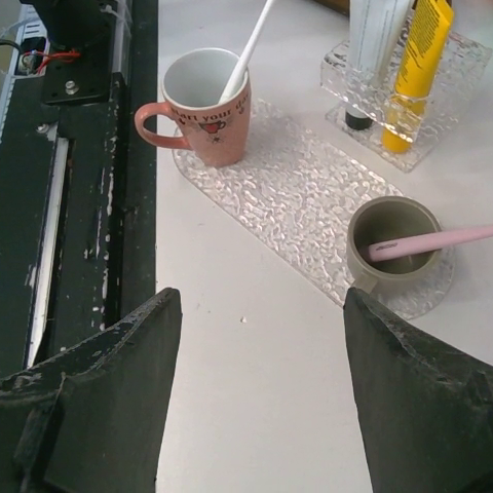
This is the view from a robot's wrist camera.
i need the depth for the yellow tube located at [425, 21]
(1) 20.0 in
(2) 11.9 in
(2)
What distance along the pointing axis separates the jaws from the white tube located at [371, 46]?
(1) 3.7 in
(2) 10.0 in
(3) 6.1 in
(2)
hand lined up w/ the white toothbrush located at [235, 79] to within 2 in?
(1) Yes
(2) No
(2)
What's the approach distance from the fingertips to the grey cup?
(1) 1.0 in
(2) 3.3 in
(3) 5.8 in
(4) 1.9 in
(3)
Estimate how far from the lens the white toothbrush located at [235, 79] is.
(1) 13.8 in
(2) 5.8 in
(3) 8.9 in
(4) 21.3 in
(1)
left/right distance from the fingertips to the white tube located at [371, 46]
(1) 3.2 in to the right
(2) 3.2 in to the left
(1)
Does the ray from the fingers go within 2 in of the yellow tube located at [425, 21]?
(1) No
(2) Yes
(1)
